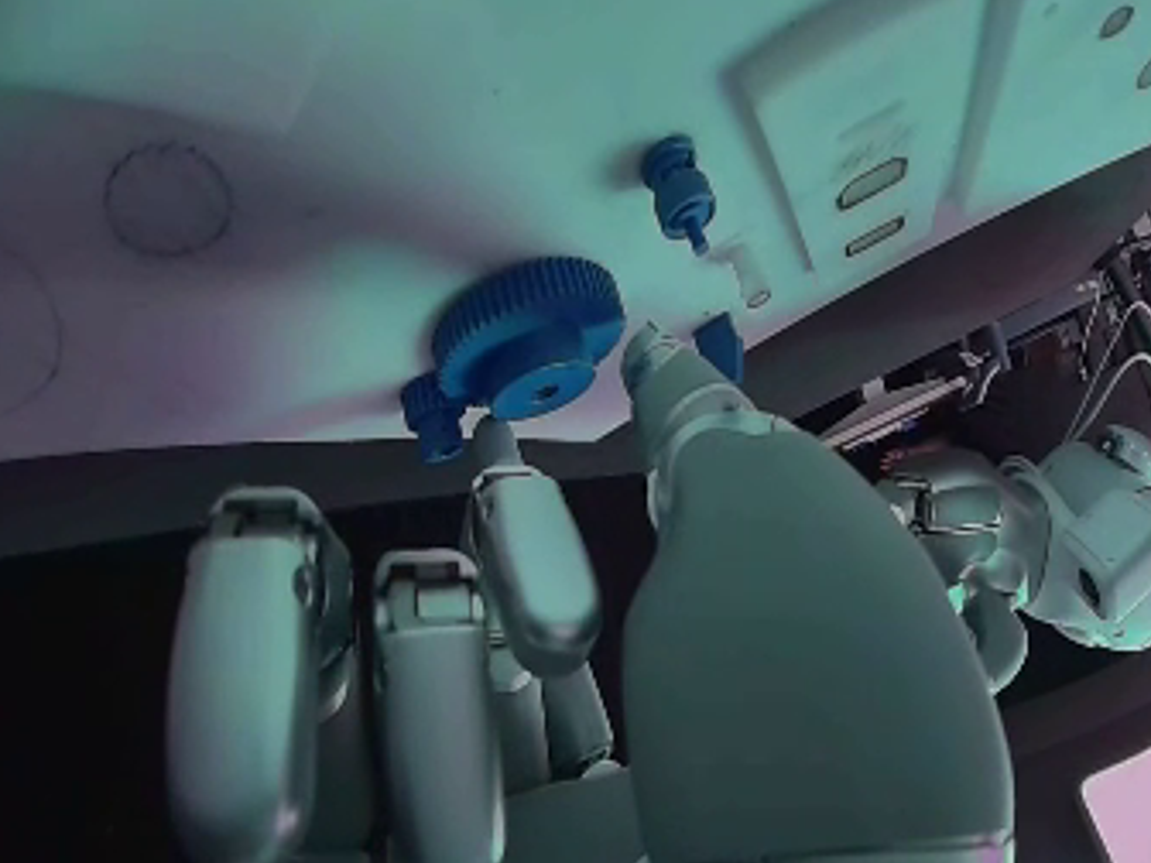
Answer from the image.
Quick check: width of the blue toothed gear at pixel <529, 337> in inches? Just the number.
2.1

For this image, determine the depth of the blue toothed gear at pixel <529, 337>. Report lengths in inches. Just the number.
4.8

